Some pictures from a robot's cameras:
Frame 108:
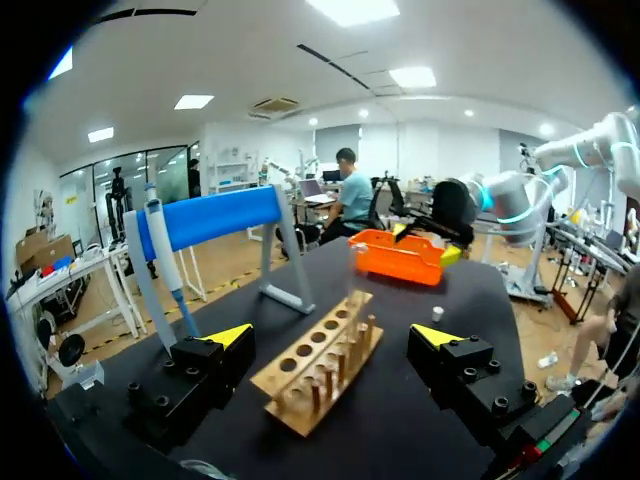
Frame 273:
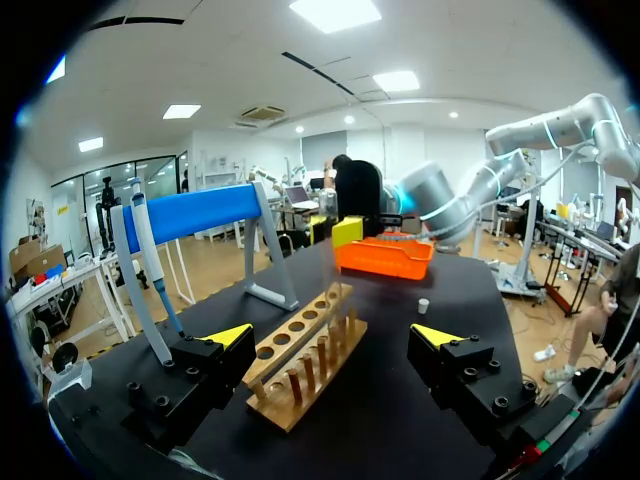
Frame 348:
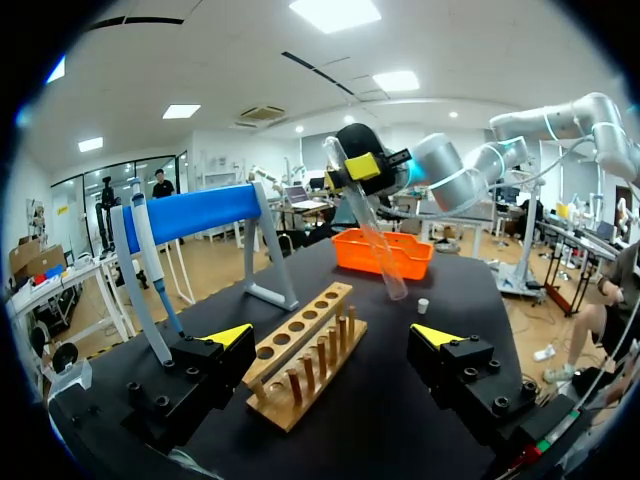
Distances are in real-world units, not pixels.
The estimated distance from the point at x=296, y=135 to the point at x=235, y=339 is 21 feet.
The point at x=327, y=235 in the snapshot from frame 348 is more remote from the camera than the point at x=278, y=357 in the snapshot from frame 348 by 6 feet.
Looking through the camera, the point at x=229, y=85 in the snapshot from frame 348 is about 7 feet away.
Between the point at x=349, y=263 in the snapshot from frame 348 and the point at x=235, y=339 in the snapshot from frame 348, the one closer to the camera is the point at x=235, y=339 in the snapshot from frame 348.
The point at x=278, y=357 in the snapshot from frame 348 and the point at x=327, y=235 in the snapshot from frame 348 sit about 6 feet from each other.
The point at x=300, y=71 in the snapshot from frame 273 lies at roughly 7 feet from the camera.
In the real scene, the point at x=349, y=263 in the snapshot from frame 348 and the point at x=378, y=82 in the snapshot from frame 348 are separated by 10 feet, point to point.
